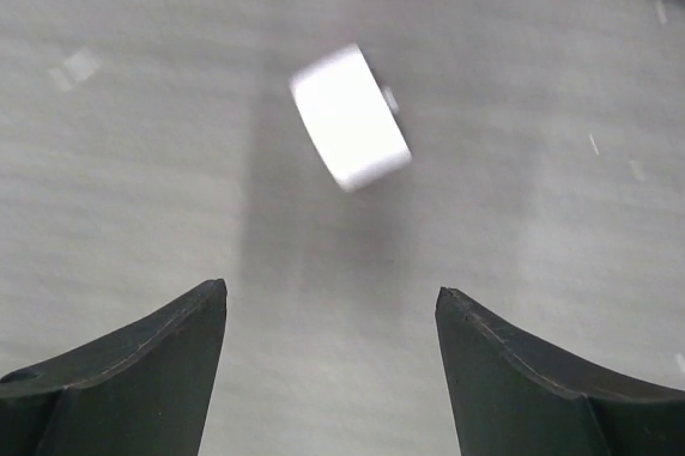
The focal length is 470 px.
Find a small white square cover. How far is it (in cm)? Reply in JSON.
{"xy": [356, 135], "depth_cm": 20.5}
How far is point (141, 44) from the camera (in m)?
0.209
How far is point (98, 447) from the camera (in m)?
0.073
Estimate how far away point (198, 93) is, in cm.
21.0
